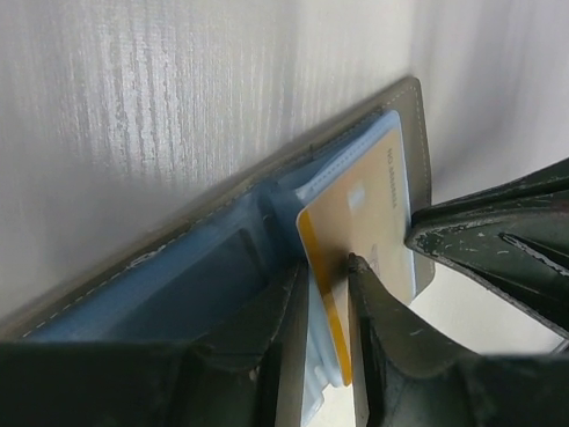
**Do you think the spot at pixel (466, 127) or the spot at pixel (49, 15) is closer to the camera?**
the spot at pixel (49, 15)

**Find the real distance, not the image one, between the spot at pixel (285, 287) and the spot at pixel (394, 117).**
0.078 m

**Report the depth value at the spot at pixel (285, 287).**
0.112 m

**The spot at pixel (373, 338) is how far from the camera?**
0.081 m

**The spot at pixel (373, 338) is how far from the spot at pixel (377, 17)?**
0.109 m

